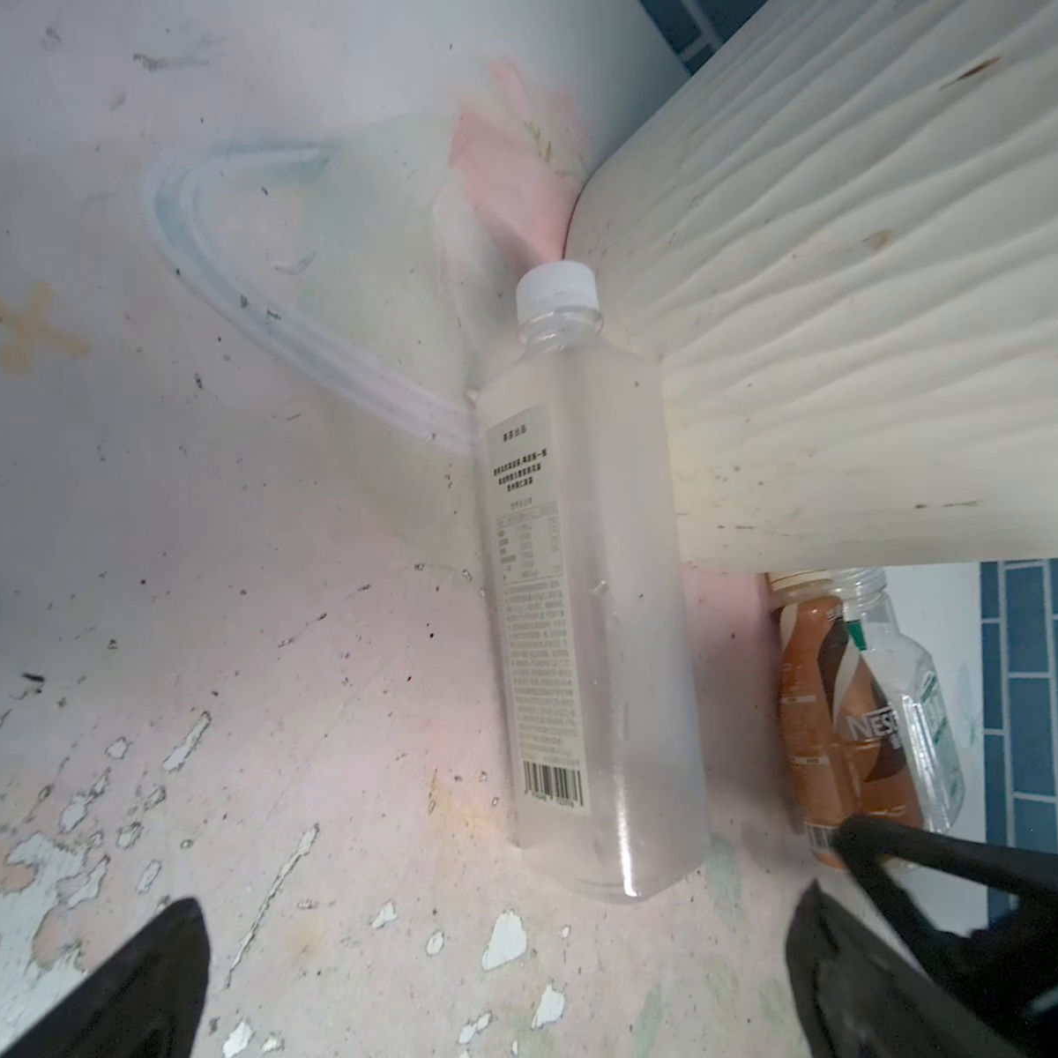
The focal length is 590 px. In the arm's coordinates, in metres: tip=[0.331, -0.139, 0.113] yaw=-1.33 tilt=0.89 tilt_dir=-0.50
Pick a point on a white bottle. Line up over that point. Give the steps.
White bottle: at (608, 777)
Going straight down, the gripper lands at: (257, 808)
Error right in the image ≈ 0.090 m
Error up in the image ≈ 0.005 m
Image right, in the arm's axes = (cos(yaw), sin(yaw)) = (cos(-1.33), sin(-1.33)) = (0.238, -0.971)
Image up, in the arm's axes = (-sin(yaw), cos(yaw)) = (0.971, 0.238)
Move = error right × image right + error up × image up = 0.090 × (0.238, -0.971) + 0.005 × (0.971, 0.238) = (0.026, -0.086) m
Goal = tip + move = (0.331, -0.139) + (0.026, -0.086) = (0.357, -0.225) m
Distance to move = √(0.026² + (-0.086)²) = 0.090 m
Lined up before moving (within 0.02 m)? 0.090 ≥ 0.02, so no
